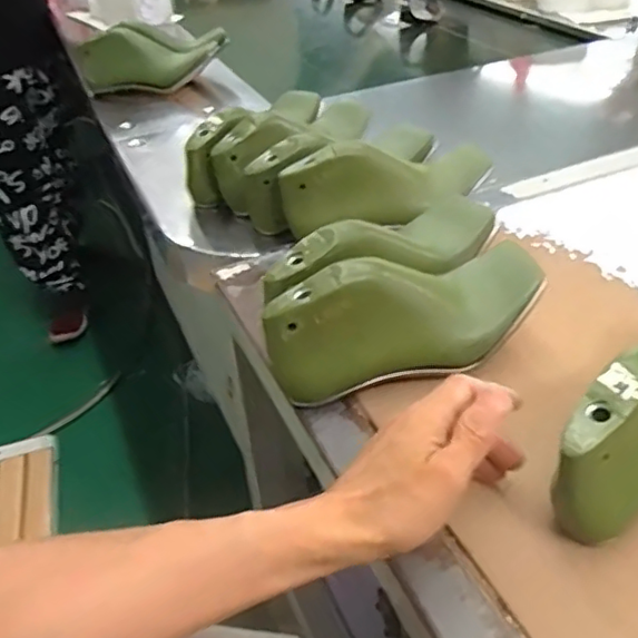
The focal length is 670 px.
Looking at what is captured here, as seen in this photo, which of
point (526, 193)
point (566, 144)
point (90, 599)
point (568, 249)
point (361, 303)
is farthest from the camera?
point (566, 144)

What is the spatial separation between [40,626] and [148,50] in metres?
0.95

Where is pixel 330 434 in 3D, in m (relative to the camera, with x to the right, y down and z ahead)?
(0.009, 0.082, 0.487)

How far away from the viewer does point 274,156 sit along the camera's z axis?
0.67 m

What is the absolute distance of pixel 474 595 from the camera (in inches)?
14.78

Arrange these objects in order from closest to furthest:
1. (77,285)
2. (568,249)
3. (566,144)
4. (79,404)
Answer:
(568,249) → (566,144) → (79,404) → (77,285)

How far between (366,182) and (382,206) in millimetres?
31

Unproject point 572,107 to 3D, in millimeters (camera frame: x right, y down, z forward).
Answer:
(550, -459, 1390)

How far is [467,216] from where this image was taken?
1.902ft

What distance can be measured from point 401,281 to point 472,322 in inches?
2.58

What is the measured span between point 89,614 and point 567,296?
1.502 feet

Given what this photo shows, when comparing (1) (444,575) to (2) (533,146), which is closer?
(1) (444,575)

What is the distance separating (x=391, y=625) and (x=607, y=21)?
127.9cm

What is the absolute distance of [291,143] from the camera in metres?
0.67

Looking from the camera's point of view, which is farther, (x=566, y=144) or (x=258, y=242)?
(x=566, y=144)

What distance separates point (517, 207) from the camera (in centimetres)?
72.5

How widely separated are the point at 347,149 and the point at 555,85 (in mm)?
964

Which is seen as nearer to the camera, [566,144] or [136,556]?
[136,556]

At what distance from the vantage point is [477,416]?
36.9 centimetres

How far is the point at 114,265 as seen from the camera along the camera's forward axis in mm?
1879

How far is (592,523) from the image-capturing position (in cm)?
37.0

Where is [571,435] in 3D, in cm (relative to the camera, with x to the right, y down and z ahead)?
(13.7, 6.3, 35.8)

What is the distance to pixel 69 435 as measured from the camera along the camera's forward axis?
1537 mm
